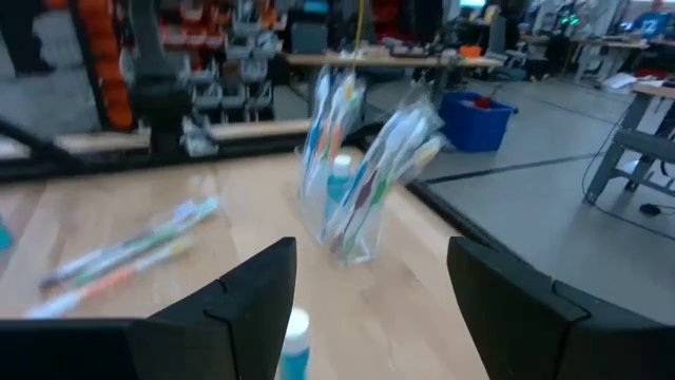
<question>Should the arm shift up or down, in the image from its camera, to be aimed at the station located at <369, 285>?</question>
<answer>down</answer>
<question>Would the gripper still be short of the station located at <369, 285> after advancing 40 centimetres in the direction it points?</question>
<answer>no</answer>
